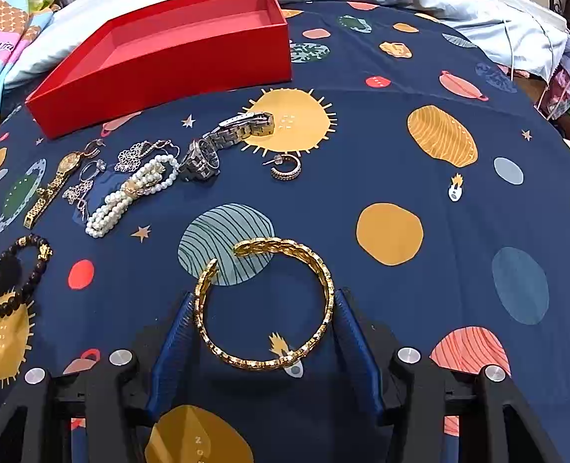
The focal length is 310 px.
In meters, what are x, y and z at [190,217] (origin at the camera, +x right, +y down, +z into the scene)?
(-0.051, -0.007, 0.160)

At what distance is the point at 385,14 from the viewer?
1.045 feet

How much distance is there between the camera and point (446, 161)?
0.17m

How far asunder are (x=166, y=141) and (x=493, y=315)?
8.57 inches

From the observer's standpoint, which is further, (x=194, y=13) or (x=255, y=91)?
(x=194, y=13)

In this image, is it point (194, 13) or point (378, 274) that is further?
point (194, 13)

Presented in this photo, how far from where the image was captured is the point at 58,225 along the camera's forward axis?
0.17 m

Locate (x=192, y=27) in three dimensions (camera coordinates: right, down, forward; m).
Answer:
(-0.122, -0.279, 0.339)

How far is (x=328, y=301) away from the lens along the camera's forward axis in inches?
4.80

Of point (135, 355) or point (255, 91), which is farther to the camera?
point (255, 91)

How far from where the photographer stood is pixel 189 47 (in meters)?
0.18

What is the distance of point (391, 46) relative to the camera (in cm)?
26.1

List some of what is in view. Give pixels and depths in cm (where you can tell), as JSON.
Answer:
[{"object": "pearl bracelet", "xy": [132, 195]}, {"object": "silver watch", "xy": [223, 142], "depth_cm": 18.5}, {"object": "gold watch", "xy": [52, 183], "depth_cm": 18.7}, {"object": "dark bead bracelet", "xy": [24, 280]}, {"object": "gold hoop earring", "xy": [287, 167]}, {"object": "empty red box", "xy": [175, 51], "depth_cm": 18.5}]

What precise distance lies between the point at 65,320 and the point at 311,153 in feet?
0.56

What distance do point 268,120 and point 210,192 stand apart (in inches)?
2.33

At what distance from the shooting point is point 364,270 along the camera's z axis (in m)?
0.14

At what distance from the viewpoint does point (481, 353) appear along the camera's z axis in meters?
0.11

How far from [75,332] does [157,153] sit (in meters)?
0.13
